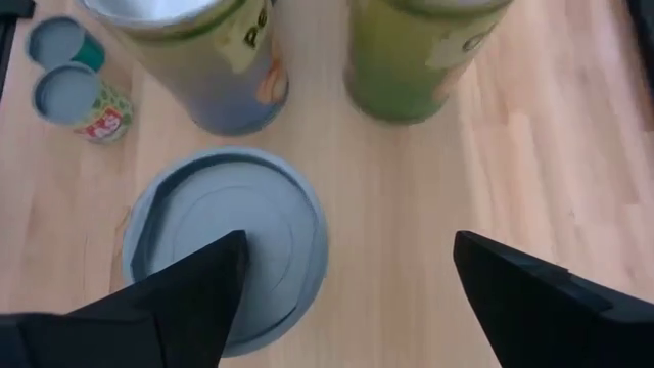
**up or down in the cam view to aim at the can seen at x=227, y=87**
up

**how far left-right is the can seen at x=227, y=87 relative to the hand
Measure in millimeters. Just the number. Use signs: + is right.**
-55

**How far must the end effector move forward until its tips are level with the can seen at x=227, y=87 in millimeters? Just the number.**
62

